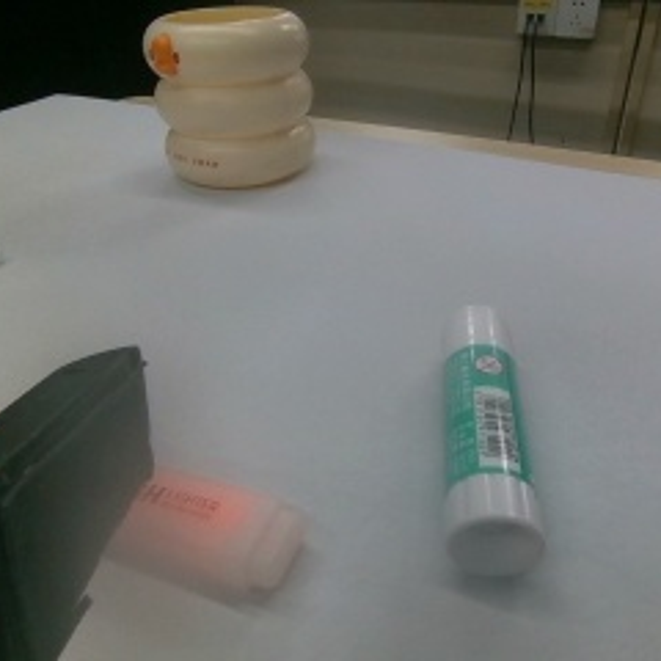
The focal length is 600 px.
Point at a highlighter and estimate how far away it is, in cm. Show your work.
Pixel: (205, 524)
Opposite edges: (192, 585), (226, 483)
Size in pixels = sqrt((226 - 192)**2 + (585 - 483)**2) = 108 px
True size ~ 2.8 cm
Depth = focal length * true size / size in pixels = 600 * 2.8 / 108 = 15.6 cm
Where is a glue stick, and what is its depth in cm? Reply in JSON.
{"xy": [488, 436], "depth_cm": 16.7}
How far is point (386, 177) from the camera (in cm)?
40.3
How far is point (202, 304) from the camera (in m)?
0.275
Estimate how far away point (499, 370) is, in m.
0.192
